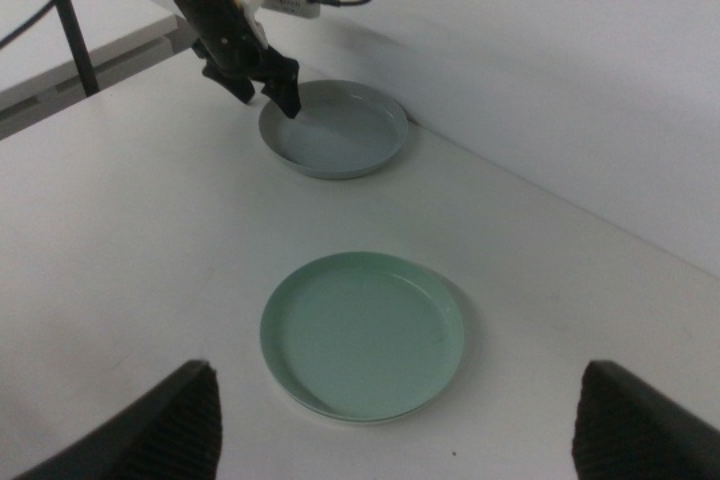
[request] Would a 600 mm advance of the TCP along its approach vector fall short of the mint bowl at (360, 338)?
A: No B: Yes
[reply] A
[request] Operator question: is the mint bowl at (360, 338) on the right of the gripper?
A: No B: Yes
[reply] A
